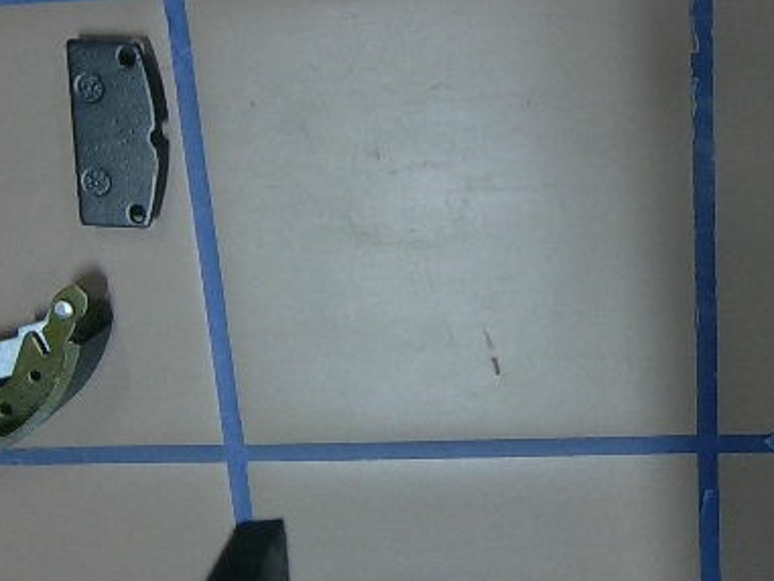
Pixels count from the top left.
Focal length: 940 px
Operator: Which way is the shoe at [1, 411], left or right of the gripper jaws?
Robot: Left.
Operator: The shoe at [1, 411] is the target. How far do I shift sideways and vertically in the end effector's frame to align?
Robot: 26.5 cm left, then 8.6 cm down.
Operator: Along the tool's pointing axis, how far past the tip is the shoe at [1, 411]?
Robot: 30.4 cm.
